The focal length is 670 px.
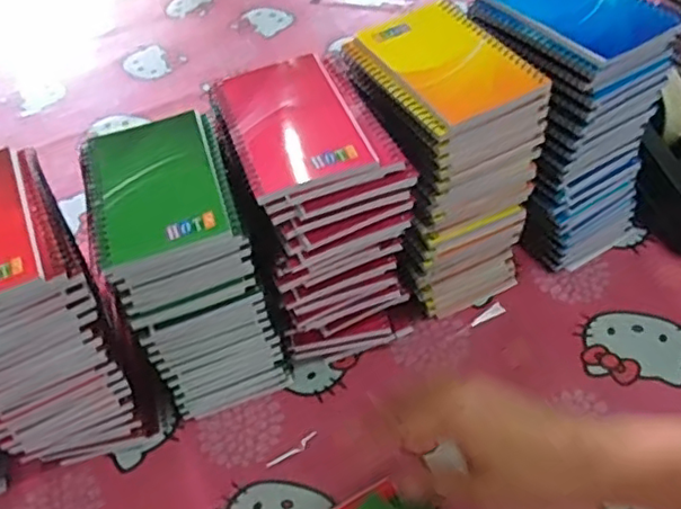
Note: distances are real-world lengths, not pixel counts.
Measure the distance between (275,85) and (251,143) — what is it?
6.2 cm

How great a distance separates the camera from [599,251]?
2.016 ft

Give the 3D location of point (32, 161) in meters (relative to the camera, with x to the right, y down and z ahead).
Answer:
(-0.217, -0.065, 0.475)

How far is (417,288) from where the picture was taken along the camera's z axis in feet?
1.84

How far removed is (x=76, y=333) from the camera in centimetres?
43.7

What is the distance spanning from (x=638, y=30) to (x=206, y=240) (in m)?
0.34

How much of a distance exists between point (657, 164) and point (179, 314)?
1.386ft

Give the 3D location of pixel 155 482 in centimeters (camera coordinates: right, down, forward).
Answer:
(-14.1, 17.3, 51.2)

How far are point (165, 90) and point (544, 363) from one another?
22.54 inches

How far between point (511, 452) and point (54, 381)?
0.30m

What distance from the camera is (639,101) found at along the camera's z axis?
52.2 cm

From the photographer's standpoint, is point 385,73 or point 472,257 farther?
point 472,257

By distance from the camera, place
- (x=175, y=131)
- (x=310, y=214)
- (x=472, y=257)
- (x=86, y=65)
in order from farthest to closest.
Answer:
1. (x=86, y=65)
2. (x=472, y=257)
3. (x=175, y=131)
4. (x=310, y=214)

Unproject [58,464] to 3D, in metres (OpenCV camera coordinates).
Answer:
(-0.219, 0.163, 0.523)

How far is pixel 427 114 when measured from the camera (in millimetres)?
451

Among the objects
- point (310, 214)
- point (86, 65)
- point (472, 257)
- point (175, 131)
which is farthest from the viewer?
point (86, 65)

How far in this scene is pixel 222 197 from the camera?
0.43 m

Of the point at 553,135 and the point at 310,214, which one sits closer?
the point at 310,214

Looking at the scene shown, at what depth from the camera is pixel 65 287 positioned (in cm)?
40.6

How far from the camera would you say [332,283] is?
50.5 cm

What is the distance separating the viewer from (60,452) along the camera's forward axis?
51.2cm

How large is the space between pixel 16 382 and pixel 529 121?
0.39m

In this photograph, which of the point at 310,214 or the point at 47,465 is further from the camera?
the point at 47,465
